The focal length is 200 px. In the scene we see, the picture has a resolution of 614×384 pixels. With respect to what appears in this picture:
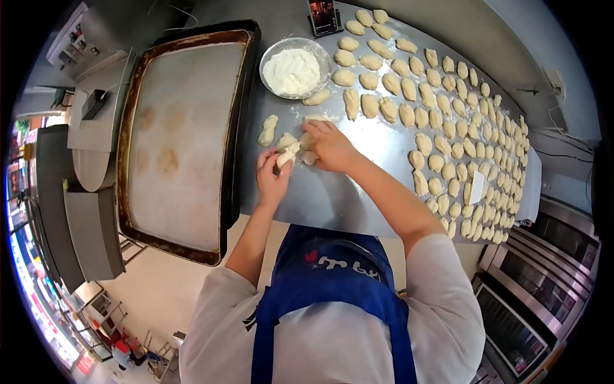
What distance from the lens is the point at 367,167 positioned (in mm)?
401

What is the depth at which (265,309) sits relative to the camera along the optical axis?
232mm

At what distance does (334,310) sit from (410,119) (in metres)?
0.546

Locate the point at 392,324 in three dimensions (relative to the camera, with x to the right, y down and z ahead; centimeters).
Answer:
(10.7, 16.8, 18.5)

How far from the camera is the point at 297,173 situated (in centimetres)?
55.9

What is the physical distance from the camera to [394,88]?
480mm

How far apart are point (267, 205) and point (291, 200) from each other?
0.159 metres

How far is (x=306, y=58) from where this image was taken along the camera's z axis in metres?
0.469

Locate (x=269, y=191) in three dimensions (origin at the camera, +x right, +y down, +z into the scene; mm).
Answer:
(-83, 2, 425)

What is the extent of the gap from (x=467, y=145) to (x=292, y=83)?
25.17 inches

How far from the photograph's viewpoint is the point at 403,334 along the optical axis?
167 mm

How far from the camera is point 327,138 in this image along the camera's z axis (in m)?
0.436

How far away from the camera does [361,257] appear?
1.568ft

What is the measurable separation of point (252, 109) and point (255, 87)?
7.1 centimetres

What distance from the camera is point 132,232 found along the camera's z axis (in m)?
0.439

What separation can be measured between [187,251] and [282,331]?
1.272ft

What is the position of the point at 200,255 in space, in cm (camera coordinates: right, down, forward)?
(-27.8, 17.1, 43.8)
